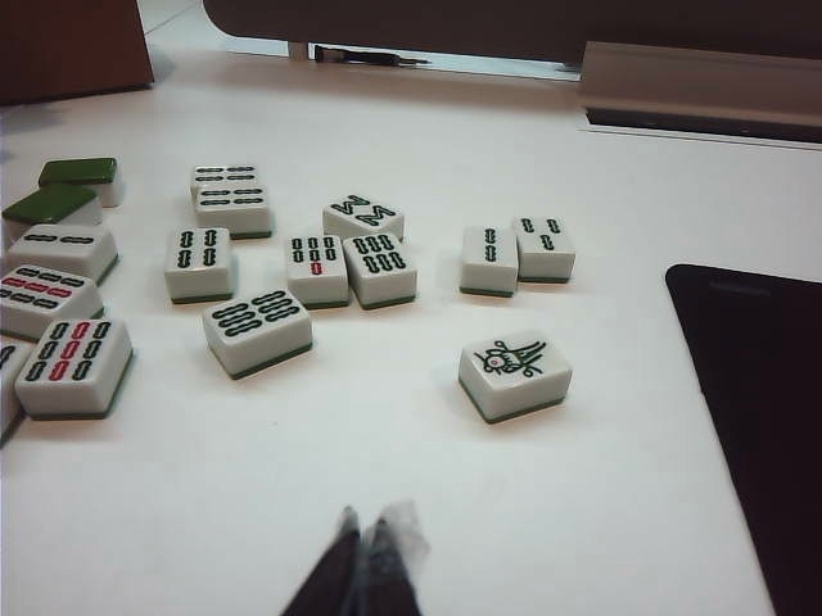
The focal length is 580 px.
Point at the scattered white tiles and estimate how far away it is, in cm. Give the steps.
Location: (258, 331)
Edges: (210, 349), (304, 311)
Apparent size = sqrt((304 - 210)**2 + (349 - 311)**2) = 101 px
Real size ~ 4.7 cm
Distance from the camera = focal length * real size / apparent size = 580 * 4.7 / 101 = 27.0 cm
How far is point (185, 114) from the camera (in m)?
0.538
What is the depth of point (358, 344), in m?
0.303
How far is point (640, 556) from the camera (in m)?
0.220
